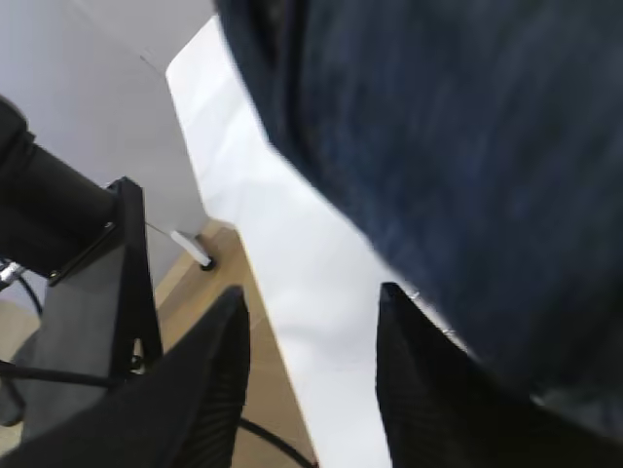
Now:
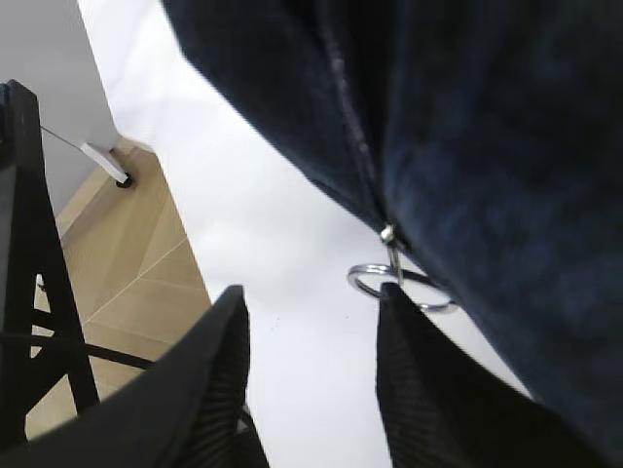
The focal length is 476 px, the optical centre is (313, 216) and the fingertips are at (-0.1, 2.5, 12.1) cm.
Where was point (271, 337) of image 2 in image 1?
[326, 381]
